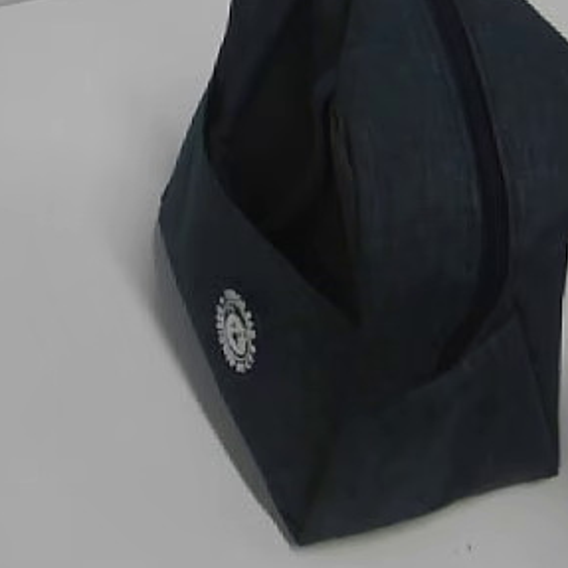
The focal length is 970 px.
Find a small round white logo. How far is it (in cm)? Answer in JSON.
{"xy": [236, 327], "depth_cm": 38.0}
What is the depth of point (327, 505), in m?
0.353
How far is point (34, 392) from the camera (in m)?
0.419
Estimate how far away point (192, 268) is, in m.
0.407
